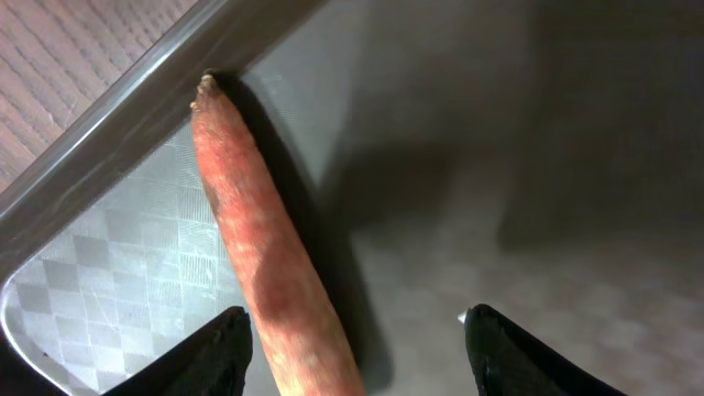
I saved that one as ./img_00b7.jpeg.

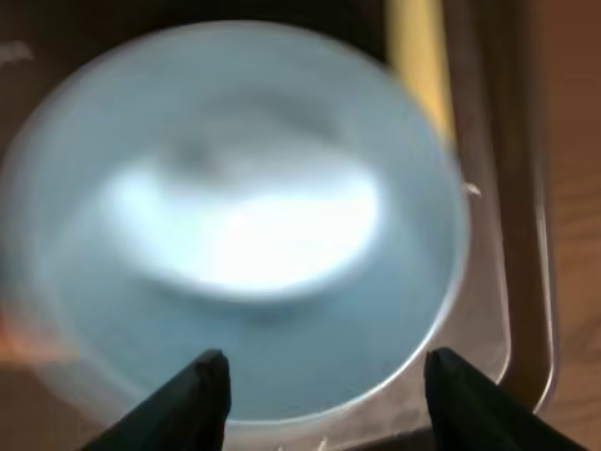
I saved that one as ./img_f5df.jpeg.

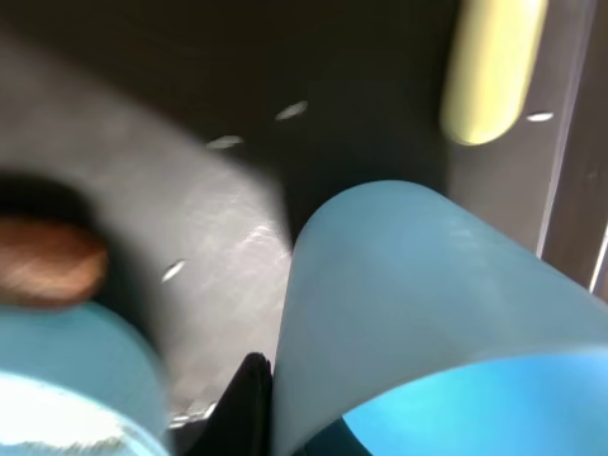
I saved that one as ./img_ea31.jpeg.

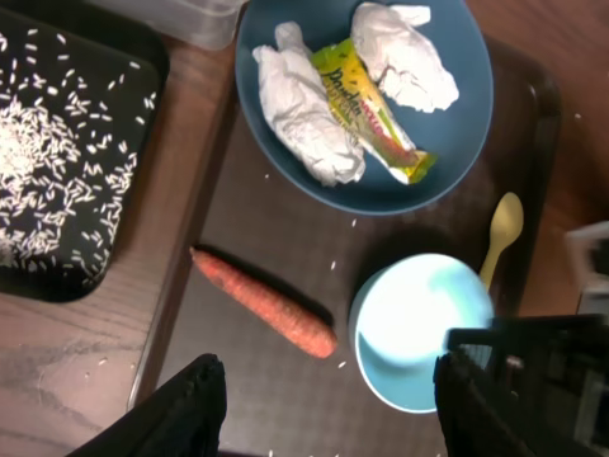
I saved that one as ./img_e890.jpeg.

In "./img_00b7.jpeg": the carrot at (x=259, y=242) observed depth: 97 millimeters
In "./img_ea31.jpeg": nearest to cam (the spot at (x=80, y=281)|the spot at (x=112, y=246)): the spot at (x=80, y=281)
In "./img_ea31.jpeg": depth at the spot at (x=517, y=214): 149 millimeters
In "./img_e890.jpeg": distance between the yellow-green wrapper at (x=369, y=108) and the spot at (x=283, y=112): 73 millimeters
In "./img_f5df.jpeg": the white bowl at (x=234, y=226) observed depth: 155 millimeters
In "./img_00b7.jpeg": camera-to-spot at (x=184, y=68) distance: 96 millimeters
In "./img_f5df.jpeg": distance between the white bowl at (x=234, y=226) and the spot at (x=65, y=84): 74 millimeters
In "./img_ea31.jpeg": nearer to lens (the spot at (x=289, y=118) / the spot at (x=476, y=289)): the spot at (x=476, y=289)
